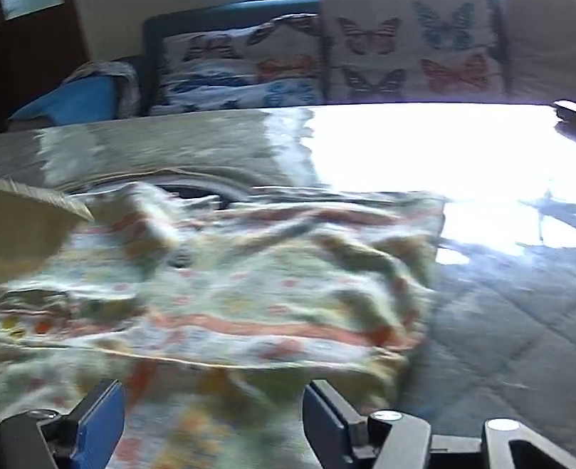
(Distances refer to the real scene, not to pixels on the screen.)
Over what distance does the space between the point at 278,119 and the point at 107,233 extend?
0.276 m

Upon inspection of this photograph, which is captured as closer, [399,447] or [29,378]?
[399,447]

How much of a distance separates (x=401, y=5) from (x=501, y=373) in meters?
1.658

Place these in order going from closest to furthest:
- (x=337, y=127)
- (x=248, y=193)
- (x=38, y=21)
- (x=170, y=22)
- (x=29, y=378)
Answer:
1. (x=29, y=378)
2. (x=248, y=193)
3. (x=337, y=127)
4. (x=170, y=22)
5. (x=38, y=21)

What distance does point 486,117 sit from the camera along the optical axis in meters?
0.547

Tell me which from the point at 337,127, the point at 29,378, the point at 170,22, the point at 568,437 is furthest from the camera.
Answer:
the point at 170,22

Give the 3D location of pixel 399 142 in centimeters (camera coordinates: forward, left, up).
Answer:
(50.2, -10.9, 8.8)

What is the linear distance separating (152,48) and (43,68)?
3.098 ft

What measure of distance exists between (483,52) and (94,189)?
59.99 inches

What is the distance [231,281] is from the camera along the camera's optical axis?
1.030 ft

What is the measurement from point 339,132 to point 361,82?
4.164 ft

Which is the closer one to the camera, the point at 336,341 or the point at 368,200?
the point at 336,341

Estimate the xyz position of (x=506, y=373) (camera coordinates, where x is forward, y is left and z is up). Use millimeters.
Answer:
(228, -104, -63)

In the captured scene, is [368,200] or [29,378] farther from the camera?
[368,200]

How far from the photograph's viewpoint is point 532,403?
0.210m

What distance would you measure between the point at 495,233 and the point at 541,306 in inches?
3.17

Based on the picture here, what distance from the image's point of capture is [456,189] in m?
0.399

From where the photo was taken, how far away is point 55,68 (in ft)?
8.157

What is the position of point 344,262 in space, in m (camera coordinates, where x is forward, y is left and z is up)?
(0.316, -0.034, -0.017)

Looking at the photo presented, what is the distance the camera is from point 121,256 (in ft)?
1.190

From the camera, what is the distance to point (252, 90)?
68.13 inches

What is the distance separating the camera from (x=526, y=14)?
155.5cm

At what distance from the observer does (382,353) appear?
0.742ft
